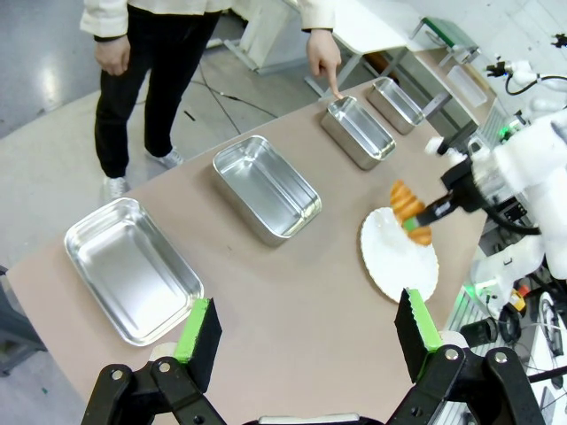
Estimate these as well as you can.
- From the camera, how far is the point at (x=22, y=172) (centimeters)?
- The camera sees the point at (x=22, y=172) at a depth of 109.3 cm.
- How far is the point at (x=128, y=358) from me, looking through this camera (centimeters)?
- The distance between the lens and the point at (x=128, y=358) is 37.4 cm.
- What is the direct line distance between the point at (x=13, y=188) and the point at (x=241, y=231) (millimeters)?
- The actual distance between the point at (x=13, y=188) and the point at (x=241, y=231) is close to 1222 mm.
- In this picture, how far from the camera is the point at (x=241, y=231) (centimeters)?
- From the lens, the point at (x=241, y=231) is about 54.0 cm away.
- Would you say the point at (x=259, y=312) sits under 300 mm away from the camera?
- Nope
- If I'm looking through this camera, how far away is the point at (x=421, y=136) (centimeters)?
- The camera sees the point at (x=421, y=136) at a depth of 100.8 cm.
